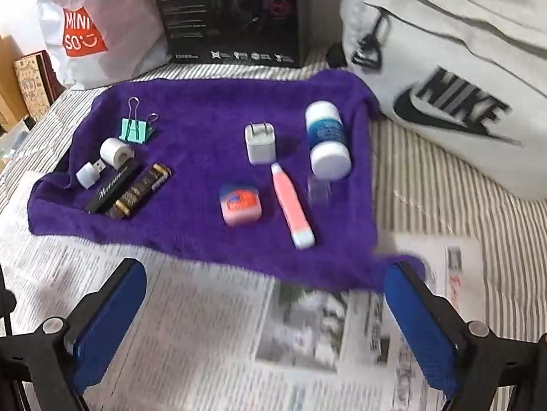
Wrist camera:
Input: To bring the blue-and-white bottle to the purple towel at (201, 118), should the robot move it toward the left or the right side of the image?
[A] right
[B] left
Output: B
Input: Taking the pink jar as the starting point, is the blue-and-white bottle up or down in the frame?
[A] down
[B] up
Output: B
Input: Going by the photo, to move the pink tube to where the purple towel at (201, 118) is, would you go right or left?
[A] left
[B] right
Output: A
Input: If the robot picked up the pink jar, which horizontal direction would it need to carry it to reach the blue-and-white bottle?
[A] right
[B] left
Output: A
Input: The gripper's maximum opening is 15 millimeters. Is the pink jar too wide to go between the fingers?
[A] No
[B] Yes
Output: B
Input: The white charger doesn't move. Which direction in the frame, up or down, does the pink tube have to travel to reach it?
[A] down
[B] up
Output: B
